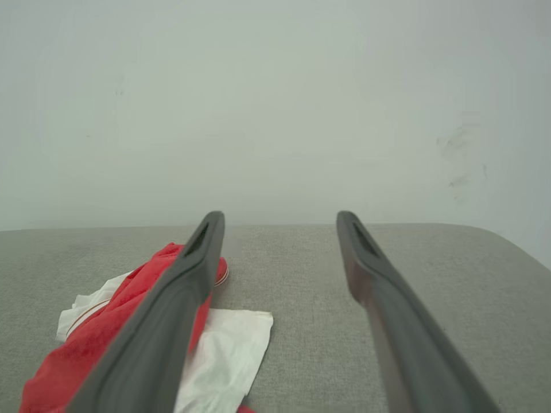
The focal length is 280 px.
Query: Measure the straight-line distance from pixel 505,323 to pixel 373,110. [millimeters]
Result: About 447 mm, straight-line.
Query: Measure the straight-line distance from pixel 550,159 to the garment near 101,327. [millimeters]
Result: About 851 mm, straight-line.
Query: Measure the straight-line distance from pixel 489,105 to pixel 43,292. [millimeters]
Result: About 831 mm, straight-line.
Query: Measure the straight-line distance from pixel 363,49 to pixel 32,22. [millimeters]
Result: About 711 mm, straight-line.
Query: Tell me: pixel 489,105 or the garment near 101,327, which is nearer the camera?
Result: the garment near 101,327
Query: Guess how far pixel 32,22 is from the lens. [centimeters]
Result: I'd estimate 57.6 cm.
